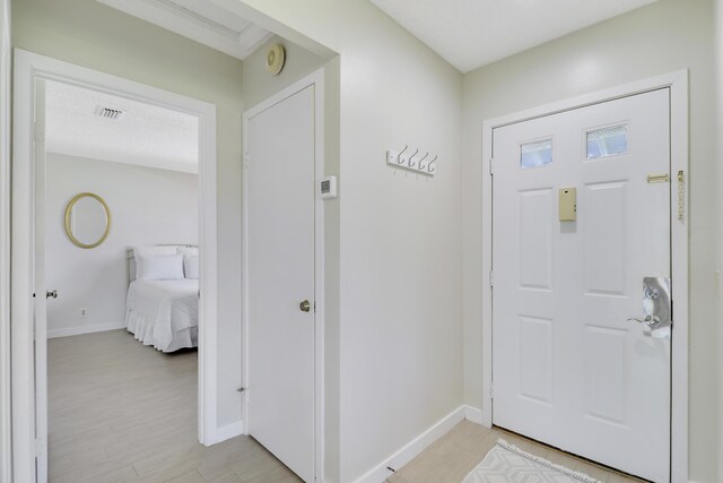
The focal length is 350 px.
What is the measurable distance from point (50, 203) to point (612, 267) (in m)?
6.48

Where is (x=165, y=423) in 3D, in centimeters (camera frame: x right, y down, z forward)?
(-143, 133, 252)

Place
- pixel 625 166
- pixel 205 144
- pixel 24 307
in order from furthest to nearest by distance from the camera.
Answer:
pixel 205 144, pixel 625 166, pixel 24 307

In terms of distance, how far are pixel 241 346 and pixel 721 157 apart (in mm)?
2781

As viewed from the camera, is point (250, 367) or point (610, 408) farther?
point (250, 367)

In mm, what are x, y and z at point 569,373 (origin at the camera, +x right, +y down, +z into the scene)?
(1272, 807, 2107)

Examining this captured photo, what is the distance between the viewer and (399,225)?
80.7 inches

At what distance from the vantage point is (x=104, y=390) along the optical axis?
10.1ft

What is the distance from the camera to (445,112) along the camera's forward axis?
243 cm

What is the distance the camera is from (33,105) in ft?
5.37

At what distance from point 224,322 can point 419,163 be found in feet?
5.46

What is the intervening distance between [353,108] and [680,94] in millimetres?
1681

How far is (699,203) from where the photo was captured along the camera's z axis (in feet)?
5.66

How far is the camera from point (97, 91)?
1.87 metres

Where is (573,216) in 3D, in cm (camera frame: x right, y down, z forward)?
(127, -15, 207)

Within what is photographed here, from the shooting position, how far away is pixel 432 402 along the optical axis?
7.47 ft

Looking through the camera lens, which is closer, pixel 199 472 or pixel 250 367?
pixel 199 472

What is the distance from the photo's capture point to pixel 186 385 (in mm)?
3229

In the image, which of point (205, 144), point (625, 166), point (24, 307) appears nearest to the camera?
point (24, 307)

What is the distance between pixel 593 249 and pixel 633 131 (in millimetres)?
676

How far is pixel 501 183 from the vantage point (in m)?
2.40

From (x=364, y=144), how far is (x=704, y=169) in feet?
5.57

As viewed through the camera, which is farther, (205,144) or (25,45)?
(205,144)
